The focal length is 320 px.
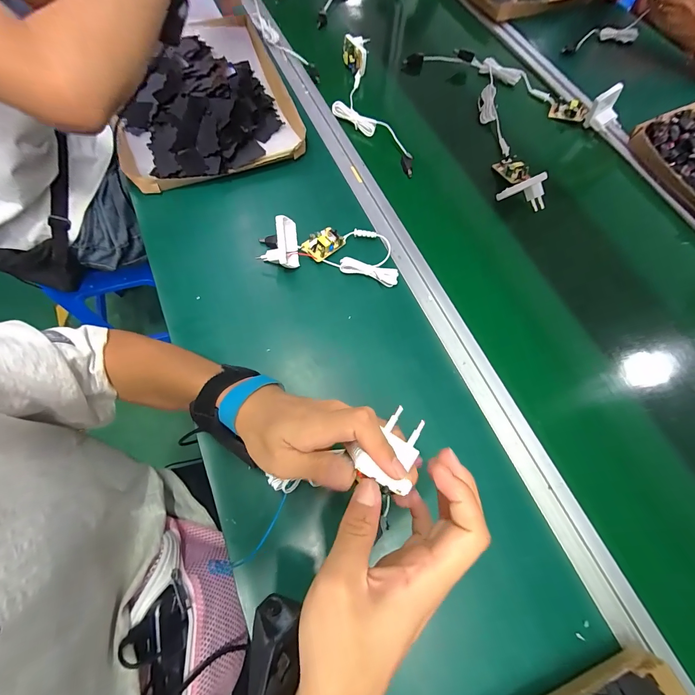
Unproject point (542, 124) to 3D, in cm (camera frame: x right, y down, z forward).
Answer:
(36.7, -42.1, 61.1)

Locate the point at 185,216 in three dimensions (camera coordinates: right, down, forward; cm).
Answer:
(-22.8, -18.3, 45.4)

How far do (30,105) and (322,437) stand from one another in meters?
0.477

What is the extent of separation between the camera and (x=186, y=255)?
43.2cm

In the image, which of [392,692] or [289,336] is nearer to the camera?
[392,692]

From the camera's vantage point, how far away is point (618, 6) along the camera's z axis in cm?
78.8

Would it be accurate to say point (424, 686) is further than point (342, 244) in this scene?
No

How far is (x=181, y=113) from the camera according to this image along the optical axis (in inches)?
19.72

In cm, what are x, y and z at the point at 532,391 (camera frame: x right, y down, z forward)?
(37.9, 8.9, 66.2)

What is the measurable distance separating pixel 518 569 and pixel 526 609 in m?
0.032

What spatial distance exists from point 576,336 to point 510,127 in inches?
17.02

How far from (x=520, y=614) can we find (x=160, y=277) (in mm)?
535

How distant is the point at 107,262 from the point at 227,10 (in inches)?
21.57

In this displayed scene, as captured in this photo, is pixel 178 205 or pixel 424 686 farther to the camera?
pixel 178 205

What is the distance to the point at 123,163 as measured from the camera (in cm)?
48.4

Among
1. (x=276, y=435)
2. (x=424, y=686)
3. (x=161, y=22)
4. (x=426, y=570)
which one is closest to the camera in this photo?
(x=426, y=570)

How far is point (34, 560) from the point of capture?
217 millimetres

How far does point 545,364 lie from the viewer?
0.647 metres

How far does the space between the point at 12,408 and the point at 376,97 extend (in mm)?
1012

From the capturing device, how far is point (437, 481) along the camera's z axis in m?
0.189

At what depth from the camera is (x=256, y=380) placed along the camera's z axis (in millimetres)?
279

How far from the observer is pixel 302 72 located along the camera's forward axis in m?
0.586

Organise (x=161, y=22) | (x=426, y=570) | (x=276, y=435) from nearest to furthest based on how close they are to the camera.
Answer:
(x=426, y=570), (x=276, y=435), (x=161, y=22)
